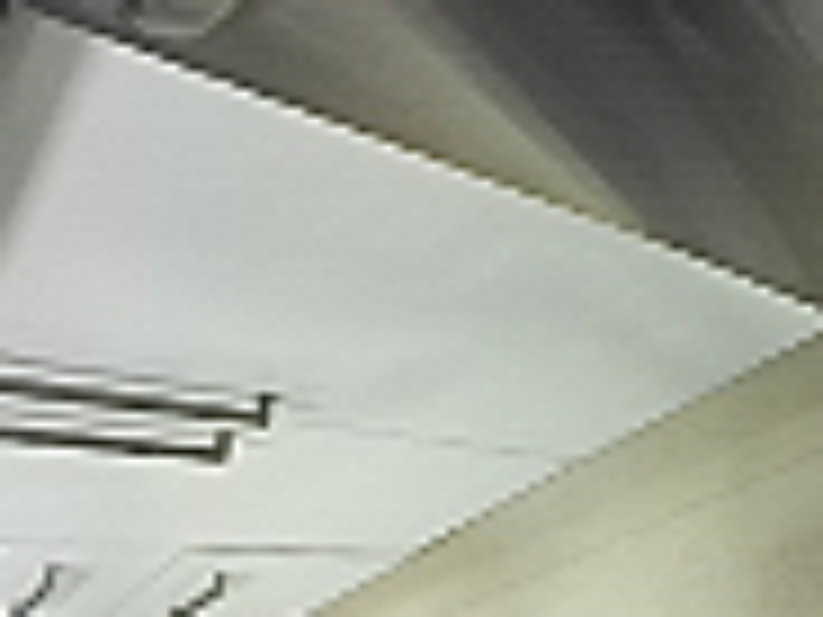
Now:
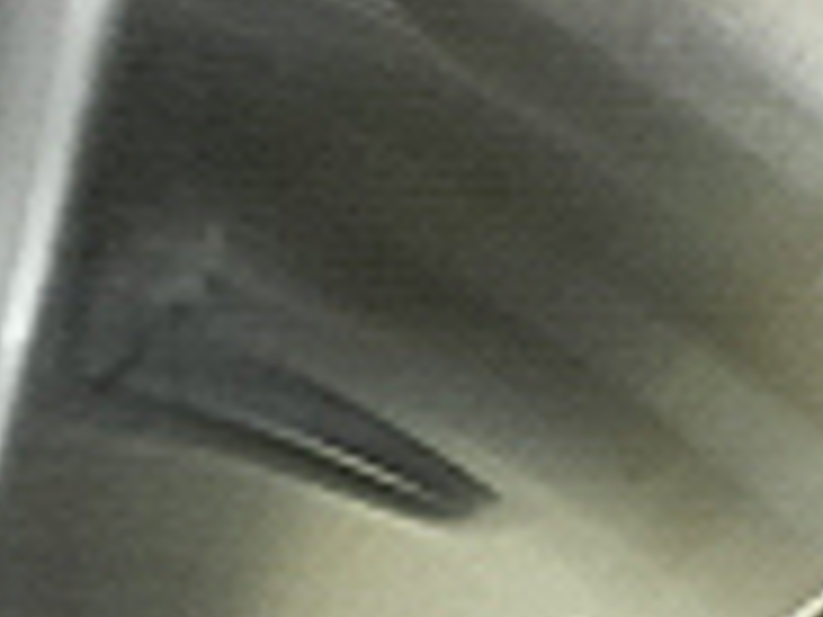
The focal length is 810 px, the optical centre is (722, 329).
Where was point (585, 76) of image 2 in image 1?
out of view
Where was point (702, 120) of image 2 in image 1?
out of view
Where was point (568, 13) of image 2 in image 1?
out of view
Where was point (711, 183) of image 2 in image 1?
out of view
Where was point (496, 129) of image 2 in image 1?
out of view
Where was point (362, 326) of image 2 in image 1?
out of view
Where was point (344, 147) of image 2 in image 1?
out of view
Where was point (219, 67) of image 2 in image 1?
out of view
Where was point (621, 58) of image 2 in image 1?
out of view
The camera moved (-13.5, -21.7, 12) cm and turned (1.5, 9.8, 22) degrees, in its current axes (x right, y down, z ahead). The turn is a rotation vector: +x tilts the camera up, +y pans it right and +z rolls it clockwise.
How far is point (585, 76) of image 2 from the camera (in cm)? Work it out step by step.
In image 1: out of view, so can't triangulate
Depth ≈ 15.2 cm
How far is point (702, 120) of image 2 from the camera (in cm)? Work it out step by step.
In image 1: out of view, so can't triangulate
Depth ≈ 16.8 cm
